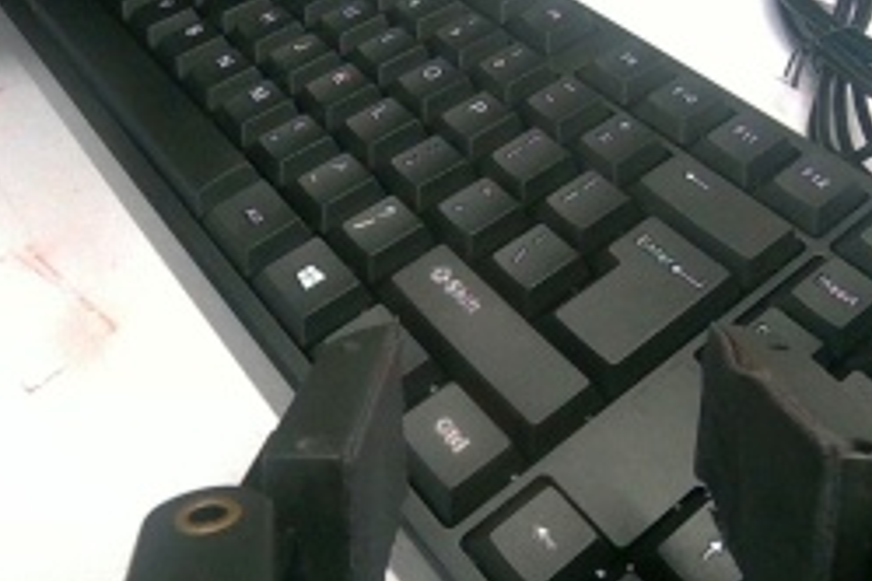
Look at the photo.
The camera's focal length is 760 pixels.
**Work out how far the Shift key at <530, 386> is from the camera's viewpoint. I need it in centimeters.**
approx. 14.0 cm

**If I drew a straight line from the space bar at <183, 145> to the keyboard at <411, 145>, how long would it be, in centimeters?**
approx. 5.6 cm

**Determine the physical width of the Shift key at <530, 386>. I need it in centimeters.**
approx. 1.6 cm

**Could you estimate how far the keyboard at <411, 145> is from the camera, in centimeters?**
approx. 18.3 cm

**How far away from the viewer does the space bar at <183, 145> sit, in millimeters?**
approx. 185 mm

